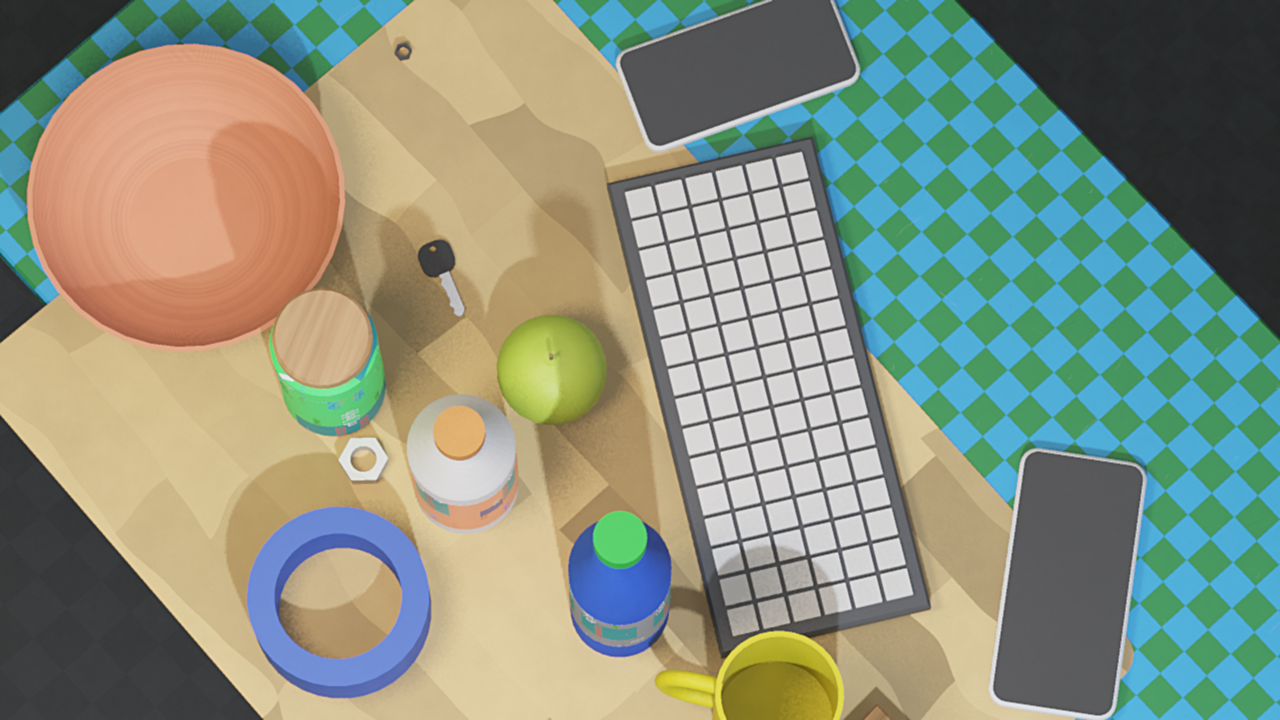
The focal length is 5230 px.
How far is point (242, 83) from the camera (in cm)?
319.1
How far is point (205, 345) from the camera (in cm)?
313.3
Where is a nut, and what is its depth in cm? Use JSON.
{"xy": [358, 447], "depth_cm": 316.8}
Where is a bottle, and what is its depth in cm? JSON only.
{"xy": [619, 585], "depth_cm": 298.5}
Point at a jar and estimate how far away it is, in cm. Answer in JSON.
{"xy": [328, 362], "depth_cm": 304.6}
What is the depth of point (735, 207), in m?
3.196
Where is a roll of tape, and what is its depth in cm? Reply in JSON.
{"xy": [316, 540], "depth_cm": 312.7}
